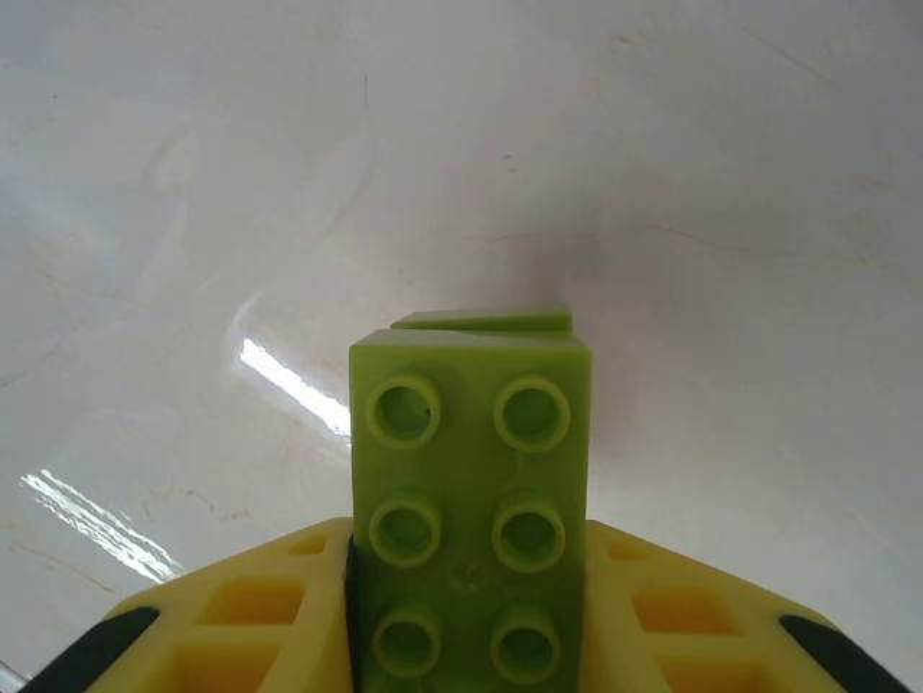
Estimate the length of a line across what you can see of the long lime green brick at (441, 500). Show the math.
Physical size ≈ 3.2 cm
Edges: (354, 500), (584, 500)
Apparent size = 584 - 354 = 230 px
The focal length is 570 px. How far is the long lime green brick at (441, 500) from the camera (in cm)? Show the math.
Distance from the camera = focal length * physical size / apparent size = 570 * 3.2 / 230 = 7.9 cm
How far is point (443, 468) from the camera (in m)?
0.077
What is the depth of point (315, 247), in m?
0.156
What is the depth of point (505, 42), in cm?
13.9
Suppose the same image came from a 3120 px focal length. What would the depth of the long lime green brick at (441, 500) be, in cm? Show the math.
Distance from the camera = focal length * physical size / apparent size = 3120 * 3.2 / 230 = 43.4 cm
